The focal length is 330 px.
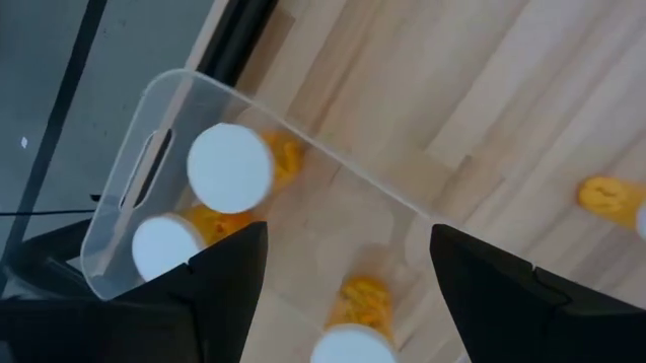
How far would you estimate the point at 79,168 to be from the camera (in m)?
1.301

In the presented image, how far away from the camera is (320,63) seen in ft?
0.682

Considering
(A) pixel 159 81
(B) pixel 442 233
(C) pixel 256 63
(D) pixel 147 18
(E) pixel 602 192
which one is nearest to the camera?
(B) pixel 442 233

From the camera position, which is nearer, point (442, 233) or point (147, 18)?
point (442, 233)

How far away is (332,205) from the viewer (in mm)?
225

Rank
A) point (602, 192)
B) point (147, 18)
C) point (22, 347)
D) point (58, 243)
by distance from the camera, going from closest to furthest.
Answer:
point (22, 347)
point (602, 192)
point (58, 243)
point (147, 18)

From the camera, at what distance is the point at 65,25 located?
3.952 ft

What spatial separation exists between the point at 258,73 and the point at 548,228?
8.14 inches

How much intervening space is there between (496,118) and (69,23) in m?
1.537

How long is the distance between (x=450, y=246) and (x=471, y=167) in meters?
0.121

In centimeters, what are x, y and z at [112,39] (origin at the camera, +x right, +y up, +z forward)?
(-75.0, 50.6, 116.7)

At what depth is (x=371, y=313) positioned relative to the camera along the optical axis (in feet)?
0.668

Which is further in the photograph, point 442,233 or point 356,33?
point 356,33

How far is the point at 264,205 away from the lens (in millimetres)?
237

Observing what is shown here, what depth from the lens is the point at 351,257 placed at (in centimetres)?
22.8

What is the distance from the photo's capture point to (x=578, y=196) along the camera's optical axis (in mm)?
187

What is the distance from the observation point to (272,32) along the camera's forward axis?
0.700ft

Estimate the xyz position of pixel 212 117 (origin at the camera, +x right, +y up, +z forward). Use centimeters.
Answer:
(-7.3, 4.3, 21.9)

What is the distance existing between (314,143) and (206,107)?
0.070 meters

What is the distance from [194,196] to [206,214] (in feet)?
0.179

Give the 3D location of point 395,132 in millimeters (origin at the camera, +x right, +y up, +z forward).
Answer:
(45, 31, 204)

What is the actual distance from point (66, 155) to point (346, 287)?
1511mm

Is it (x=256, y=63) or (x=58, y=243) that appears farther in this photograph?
(x=58, y=243)
